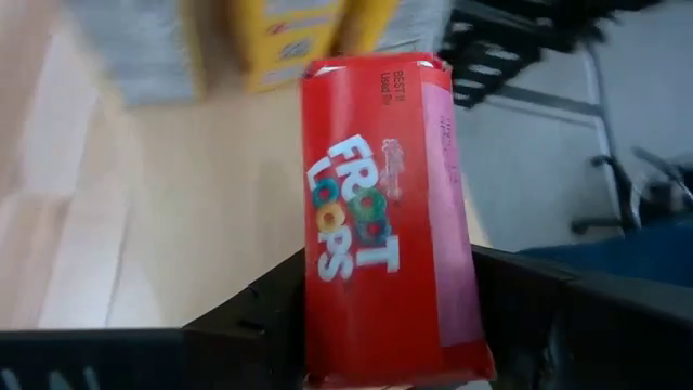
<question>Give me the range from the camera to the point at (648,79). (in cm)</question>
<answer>Roughly 206 cm.</answer>
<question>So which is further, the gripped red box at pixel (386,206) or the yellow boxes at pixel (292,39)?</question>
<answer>The yellow boxes is more distant.</answer>
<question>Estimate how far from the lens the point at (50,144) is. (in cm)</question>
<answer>Its depth is about 29 cm.</answer>
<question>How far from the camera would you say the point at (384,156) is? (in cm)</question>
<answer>8 cm or so.</answer>
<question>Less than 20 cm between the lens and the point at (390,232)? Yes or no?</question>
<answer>Yes</answer>
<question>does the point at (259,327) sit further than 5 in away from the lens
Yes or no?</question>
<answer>No</answer>
